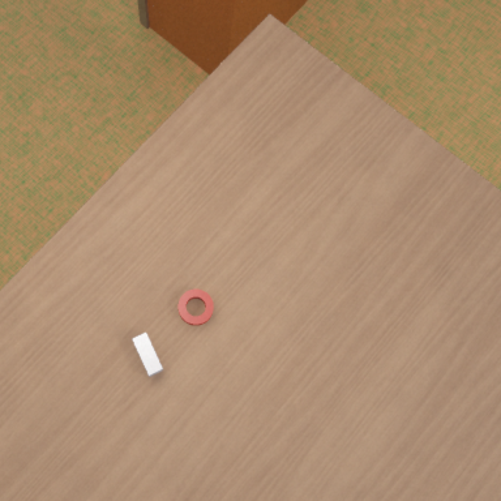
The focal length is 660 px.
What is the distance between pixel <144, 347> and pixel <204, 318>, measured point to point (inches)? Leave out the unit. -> 4
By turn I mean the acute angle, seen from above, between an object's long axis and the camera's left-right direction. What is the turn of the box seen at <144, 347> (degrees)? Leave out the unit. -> 63
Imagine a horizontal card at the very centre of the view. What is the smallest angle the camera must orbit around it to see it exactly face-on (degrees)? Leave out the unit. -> 15
